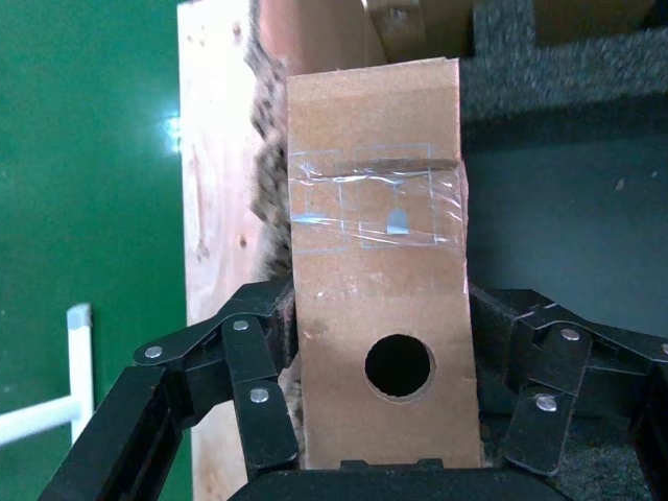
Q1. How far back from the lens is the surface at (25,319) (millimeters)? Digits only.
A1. 483

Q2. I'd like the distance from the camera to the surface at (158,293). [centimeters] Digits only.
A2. 44.5

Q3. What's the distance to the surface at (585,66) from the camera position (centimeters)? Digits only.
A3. 28.4

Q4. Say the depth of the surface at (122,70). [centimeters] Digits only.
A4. 45.0

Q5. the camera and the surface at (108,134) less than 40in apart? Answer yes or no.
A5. Yes

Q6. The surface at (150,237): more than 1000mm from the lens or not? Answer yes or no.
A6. No

